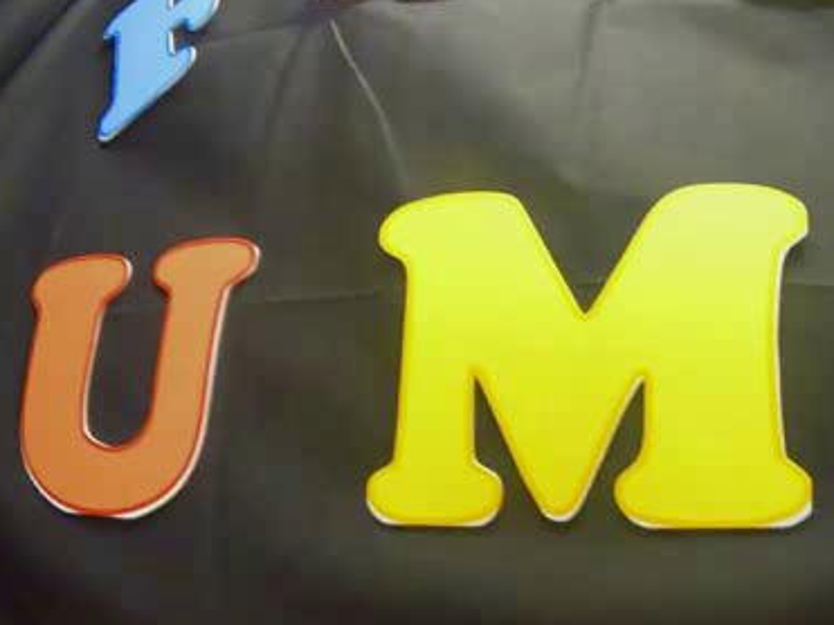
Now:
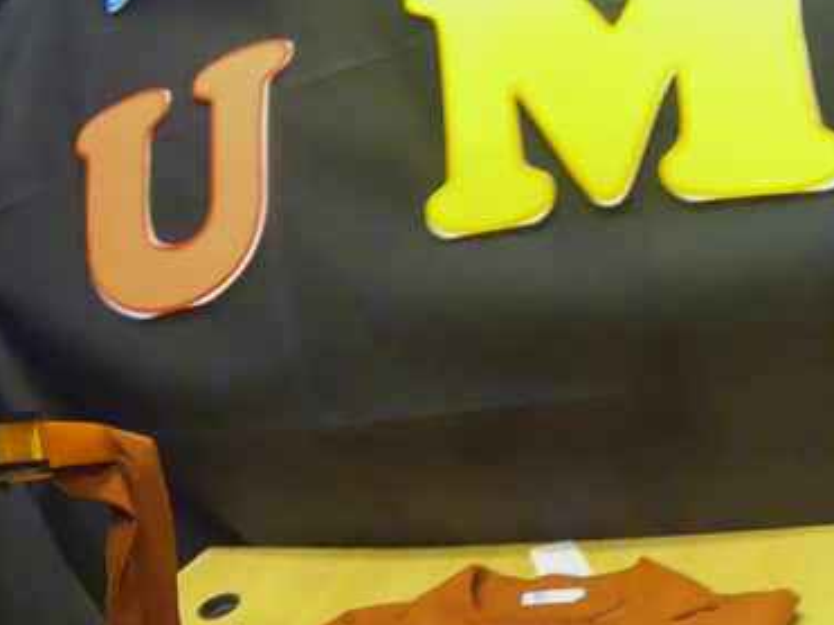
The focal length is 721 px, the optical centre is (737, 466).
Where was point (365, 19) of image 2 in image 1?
[337, 243]
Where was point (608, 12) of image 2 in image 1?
[582, 294]
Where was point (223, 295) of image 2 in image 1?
[150, 516]
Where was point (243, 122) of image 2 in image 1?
[198, 327]
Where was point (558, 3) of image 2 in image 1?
[533, 274]
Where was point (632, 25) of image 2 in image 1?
[605, 315]
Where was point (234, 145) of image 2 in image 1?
[184, 350]
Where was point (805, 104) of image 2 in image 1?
[771, 430]
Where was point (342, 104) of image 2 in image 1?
[299, 337]
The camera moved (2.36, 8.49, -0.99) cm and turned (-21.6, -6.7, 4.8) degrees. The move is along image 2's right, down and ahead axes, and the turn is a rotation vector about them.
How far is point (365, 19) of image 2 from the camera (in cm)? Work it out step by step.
Same point in image 1: (337, 243)
Lens distortion: too large to triangulate
Depth by eye: about 47.2 cm
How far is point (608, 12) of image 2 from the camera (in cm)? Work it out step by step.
Same point in image 1: (582, 294)
Lens distortion: too large to triangulate
Depth by eye: about 47.3 cm
